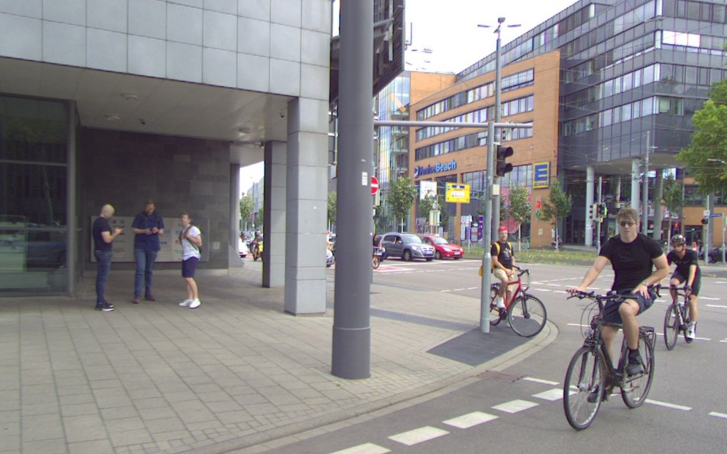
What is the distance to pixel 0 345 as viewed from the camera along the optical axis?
22.1 feet

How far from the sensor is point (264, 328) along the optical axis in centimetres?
896

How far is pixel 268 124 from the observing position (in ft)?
45.7

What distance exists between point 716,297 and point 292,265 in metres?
12.4

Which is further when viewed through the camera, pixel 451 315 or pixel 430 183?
pixel 430 183

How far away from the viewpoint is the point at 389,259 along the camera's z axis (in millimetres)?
33583

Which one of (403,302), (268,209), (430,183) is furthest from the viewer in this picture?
(430,183)

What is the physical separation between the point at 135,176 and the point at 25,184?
306 centimetres

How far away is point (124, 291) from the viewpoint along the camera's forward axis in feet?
39.5

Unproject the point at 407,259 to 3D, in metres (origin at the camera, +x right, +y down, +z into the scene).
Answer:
(2.46, 1.79, 33.54)

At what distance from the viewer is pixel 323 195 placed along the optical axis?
5574cm

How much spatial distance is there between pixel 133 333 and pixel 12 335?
1450 millimetres

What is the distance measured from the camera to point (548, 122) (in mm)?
74186

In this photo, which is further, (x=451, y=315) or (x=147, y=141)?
(x=147, y=141)

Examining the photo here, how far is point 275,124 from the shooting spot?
13.9 metres

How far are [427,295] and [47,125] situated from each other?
1040cm

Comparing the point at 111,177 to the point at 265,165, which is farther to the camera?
the point at 111,177

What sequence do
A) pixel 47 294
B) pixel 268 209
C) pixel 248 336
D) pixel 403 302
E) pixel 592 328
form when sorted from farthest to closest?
pixel 268 209
pixel 403 302
pixel 47 294
pixel 248 336
pixel 592 328

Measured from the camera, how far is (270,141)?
16070 mm

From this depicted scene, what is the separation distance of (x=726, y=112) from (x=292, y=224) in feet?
171

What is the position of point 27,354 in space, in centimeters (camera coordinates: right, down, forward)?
(-380, 138, 646)

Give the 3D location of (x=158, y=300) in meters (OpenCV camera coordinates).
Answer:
(-3.90, 1.34, 11.00)

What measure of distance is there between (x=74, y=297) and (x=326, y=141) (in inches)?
442
